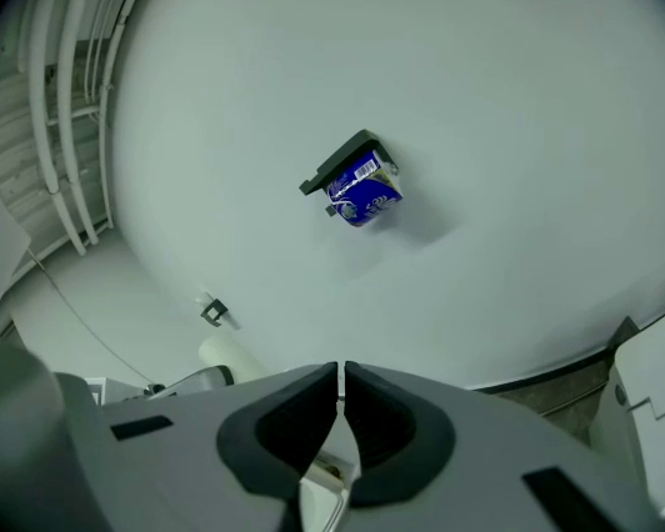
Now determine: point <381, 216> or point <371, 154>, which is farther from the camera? point <381, 216>
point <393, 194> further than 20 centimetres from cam yes
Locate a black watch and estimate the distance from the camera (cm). not in frame
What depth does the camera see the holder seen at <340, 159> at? 30.5 centimetres
